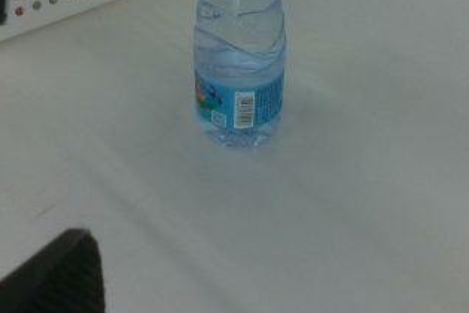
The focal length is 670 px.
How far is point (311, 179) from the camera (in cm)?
48.7
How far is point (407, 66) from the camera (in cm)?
59.8
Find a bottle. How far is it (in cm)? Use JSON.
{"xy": [238, 24], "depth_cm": 43.2}
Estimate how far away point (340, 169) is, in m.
0.496
